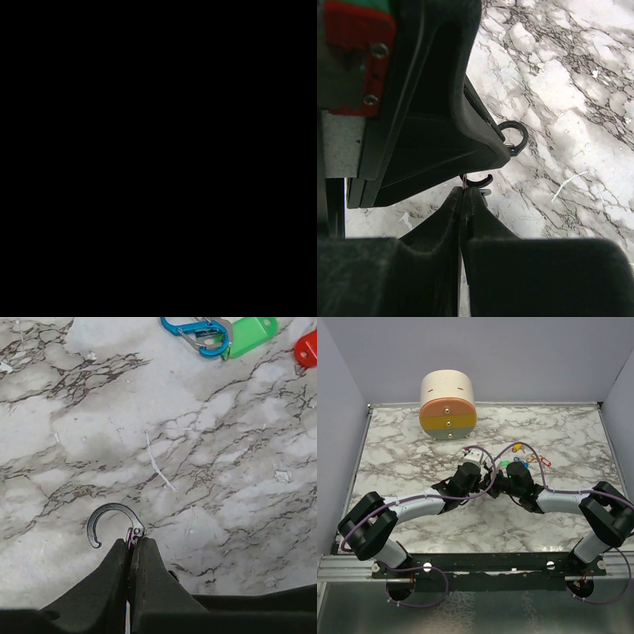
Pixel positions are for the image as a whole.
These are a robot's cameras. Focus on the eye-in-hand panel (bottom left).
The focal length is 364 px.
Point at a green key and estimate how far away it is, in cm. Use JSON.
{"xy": [251, 333], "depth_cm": 24.5}
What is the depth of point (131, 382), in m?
0.236
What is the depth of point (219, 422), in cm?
23.7
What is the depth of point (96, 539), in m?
0.220
